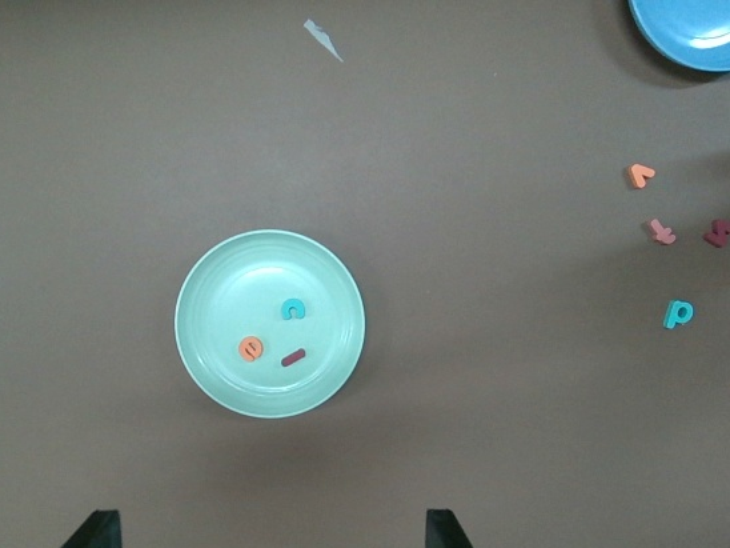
<question>I'm aiming for the green plate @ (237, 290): left or right from here?</question>
<answer>left</answer>
<question>What is the remaining forward travel for the fingers to reach the green plate? Roughly is fine.</question>
<answer>0.39m</answer>
<question>Camera frame question: should the TCP go up or down to point at the green plate?</question>
<answer>up</answer>
